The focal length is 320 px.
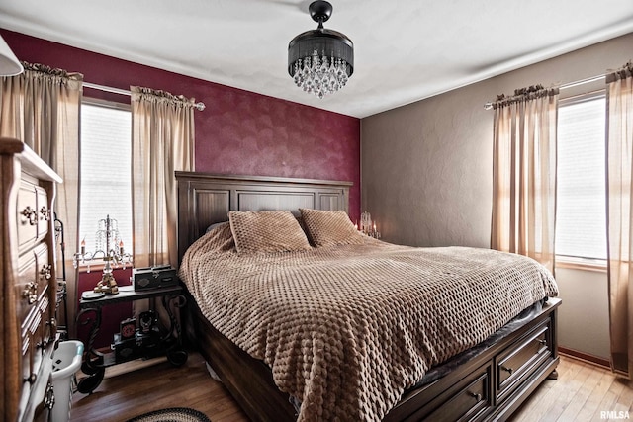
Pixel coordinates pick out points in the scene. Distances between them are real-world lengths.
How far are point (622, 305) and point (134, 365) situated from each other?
3.62 meters

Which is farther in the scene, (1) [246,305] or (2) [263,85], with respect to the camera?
(2) [263,85]

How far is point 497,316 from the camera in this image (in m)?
1.70

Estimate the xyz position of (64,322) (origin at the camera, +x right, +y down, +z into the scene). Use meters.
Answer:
(-1.86, 0.83, 2.38)

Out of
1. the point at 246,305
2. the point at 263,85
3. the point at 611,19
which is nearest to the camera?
the point at 246,305

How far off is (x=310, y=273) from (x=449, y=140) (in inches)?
100

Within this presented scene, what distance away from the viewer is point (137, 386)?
2129 millimetres

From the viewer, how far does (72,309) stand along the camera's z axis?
2.42 meters

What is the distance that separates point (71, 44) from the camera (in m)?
2.49

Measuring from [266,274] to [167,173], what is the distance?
5.24 feet

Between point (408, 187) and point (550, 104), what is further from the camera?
point (408, 187)

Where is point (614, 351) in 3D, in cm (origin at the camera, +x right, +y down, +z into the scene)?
(217, 102, 233)

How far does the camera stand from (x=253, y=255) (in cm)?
243

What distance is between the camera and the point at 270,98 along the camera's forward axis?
3617 mm

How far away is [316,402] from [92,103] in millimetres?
2804

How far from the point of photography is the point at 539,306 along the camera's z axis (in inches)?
82.7

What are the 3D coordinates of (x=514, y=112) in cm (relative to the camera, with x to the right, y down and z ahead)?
(177, -88, 286)

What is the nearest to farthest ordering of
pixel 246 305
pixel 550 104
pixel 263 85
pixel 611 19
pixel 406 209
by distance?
pixel 246 305 < pixel 611 19 < pixel 550 104 < pixel 263 85 < pixel 406 209

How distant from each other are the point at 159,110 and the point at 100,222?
1065 mm

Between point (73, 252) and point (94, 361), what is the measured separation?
32.7 inches

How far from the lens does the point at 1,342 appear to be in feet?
2.34

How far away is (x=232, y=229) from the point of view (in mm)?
2592

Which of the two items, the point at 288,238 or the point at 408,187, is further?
the point at 408,187
